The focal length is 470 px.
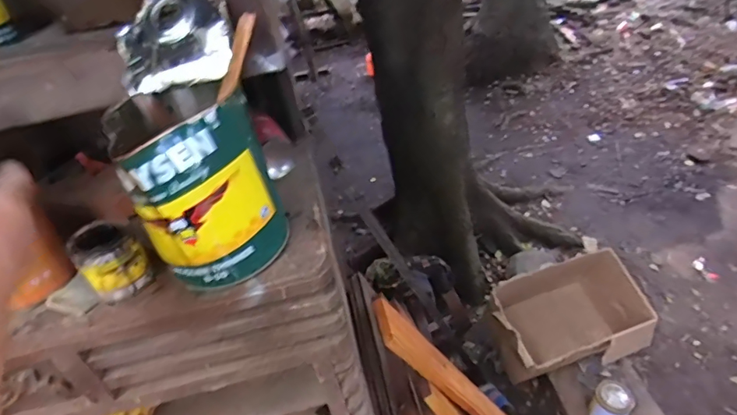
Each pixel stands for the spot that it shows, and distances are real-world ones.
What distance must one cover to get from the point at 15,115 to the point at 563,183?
2526 millimetres

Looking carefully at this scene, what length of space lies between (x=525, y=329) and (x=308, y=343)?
1344 millimetres

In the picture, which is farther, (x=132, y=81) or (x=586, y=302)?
(x=586, y=302)

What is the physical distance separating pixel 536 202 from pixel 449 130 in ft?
3.541

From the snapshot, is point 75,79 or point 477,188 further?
point 477,188

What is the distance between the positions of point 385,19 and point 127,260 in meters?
1.167

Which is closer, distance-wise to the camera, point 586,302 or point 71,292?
point 71,292

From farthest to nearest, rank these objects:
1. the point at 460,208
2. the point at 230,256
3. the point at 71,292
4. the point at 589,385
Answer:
the point at 460,208 → the point at 589,385 → the point at 71,292 → the point at 230,256

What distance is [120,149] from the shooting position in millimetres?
539

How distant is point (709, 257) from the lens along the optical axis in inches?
80.99

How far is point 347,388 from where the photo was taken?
27.36 inches

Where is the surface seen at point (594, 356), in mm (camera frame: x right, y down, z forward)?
(771, 507, 1601)

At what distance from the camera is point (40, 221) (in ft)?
1.942

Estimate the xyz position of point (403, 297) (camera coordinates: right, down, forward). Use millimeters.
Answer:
(114, 288, 1501)

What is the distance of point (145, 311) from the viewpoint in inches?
22.13

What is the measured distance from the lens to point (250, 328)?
60.1 centimetres

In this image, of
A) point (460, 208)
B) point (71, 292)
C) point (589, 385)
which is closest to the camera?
point (71, 292)

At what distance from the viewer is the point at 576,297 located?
1641 millimetres

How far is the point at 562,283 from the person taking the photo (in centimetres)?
165.1

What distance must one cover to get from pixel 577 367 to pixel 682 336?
480mm

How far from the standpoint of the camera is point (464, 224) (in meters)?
1.905

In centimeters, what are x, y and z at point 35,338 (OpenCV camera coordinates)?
(-39.0, 15.3, 54.9)

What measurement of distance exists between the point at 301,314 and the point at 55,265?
321 mm
